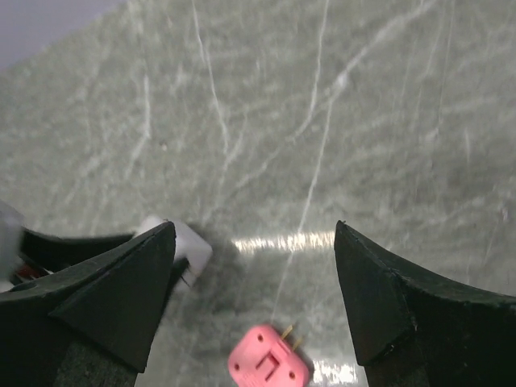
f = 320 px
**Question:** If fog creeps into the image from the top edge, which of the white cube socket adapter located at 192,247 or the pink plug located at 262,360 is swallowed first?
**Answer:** the white cube socket adapter

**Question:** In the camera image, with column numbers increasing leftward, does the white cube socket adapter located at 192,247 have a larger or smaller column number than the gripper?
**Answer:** larger

